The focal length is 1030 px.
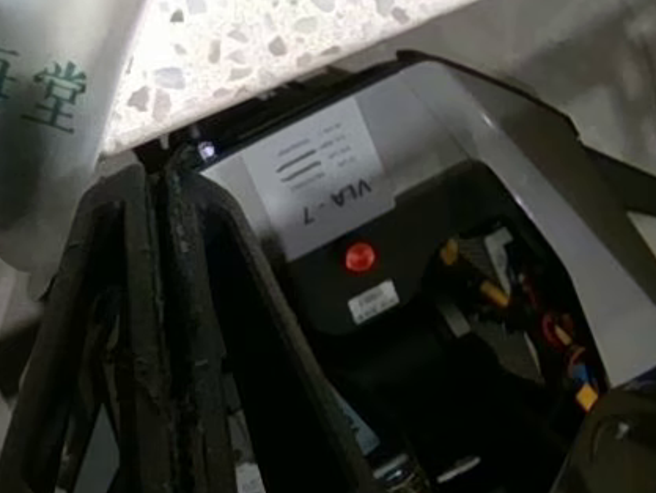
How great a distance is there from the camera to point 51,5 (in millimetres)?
132

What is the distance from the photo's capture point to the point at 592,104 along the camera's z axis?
118.3cm

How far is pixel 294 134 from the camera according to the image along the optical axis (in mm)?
845

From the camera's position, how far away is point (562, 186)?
903mm

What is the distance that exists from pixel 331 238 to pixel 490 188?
0.15 metres

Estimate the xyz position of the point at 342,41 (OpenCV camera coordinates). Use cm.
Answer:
(0.1, -3.2, 16.6)

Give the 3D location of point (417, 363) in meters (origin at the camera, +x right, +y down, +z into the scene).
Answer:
(0.069, 0.099, 0.919)

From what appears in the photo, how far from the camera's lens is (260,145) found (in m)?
0.83

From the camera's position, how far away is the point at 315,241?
0.86 meters

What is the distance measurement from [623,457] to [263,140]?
49.1 cm

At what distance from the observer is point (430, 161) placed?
0.90m

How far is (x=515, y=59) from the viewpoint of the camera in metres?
1.14

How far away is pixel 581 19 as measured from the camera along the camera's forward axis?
3.814 feet

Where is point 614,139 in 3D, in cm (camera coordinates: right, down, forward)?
(29.0, -11.5, 120.0)
